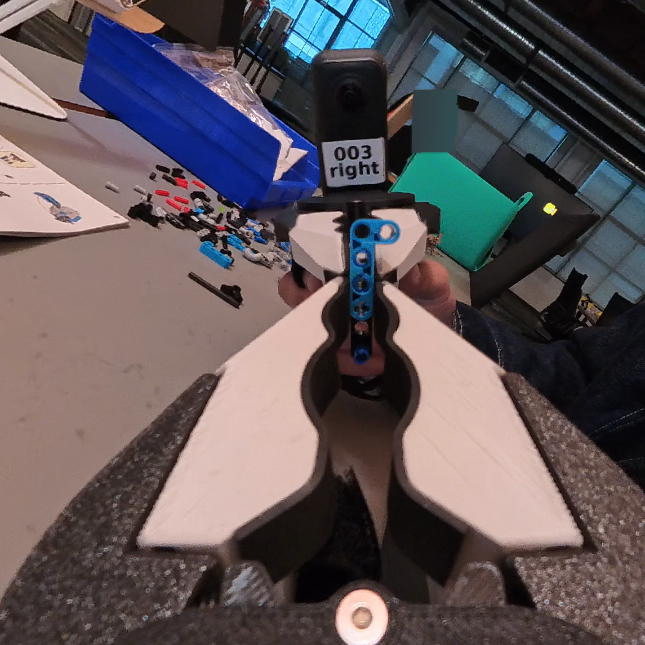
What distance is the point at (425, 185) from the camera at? 148 cm
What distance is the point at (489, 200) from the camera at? 142 cm
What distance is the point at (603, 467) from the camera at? 7 cm
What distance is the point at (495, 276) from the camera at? 116 cm
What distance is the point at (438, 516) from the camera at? 7 cm
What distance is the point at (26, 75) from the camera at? 56 cm
